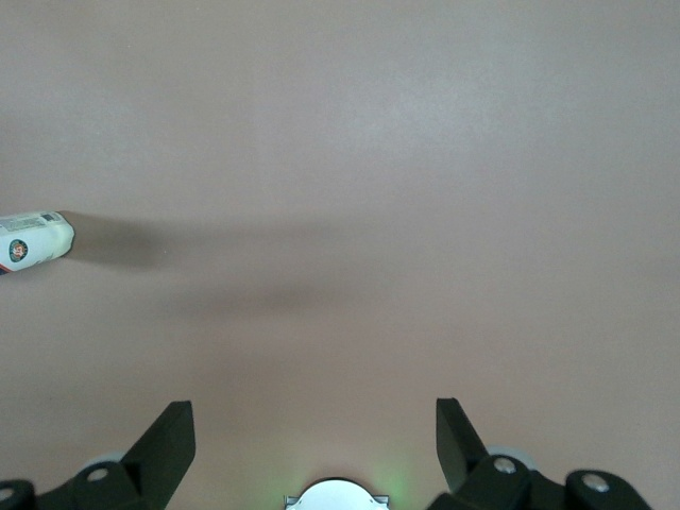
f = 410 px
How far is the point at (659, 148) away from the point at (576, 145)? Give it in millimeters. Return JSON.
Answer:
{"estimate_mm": 118}
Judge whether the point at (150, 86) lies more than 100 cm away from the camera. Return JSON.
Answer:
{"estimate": false}
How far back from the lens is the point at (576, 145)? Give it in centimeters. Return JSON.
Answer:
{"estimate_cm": 58.4}
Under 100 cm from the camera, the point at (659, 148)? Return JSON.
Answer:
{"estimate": true}
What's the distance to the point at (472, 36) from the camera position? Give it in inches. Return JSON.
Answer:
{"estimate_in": 21.9}
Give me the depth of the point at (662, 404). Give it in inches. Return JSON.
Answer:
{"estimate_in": 26.4}
